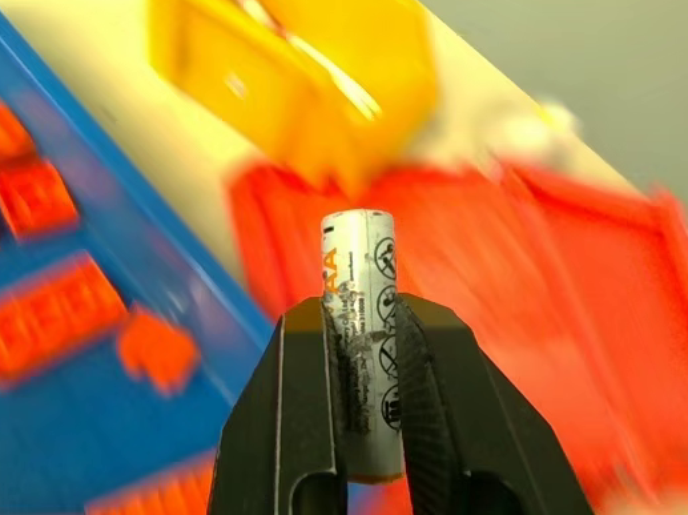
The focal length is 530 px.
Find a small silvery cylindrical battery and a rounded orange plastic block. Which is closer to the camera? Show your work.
Small silvery cylindrical battery: at (358, 237), depth ~ 9.4 cm
Rounded orange plastic block: at (33, 197), depth ~ 25.2 cm
Compare the depths: 9.4 < 25.2
Closer: small silvery cylindrical battery
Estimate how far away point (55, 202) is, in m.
0.253
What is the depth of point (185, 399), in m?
0.226
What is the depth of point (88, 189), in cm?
24.5
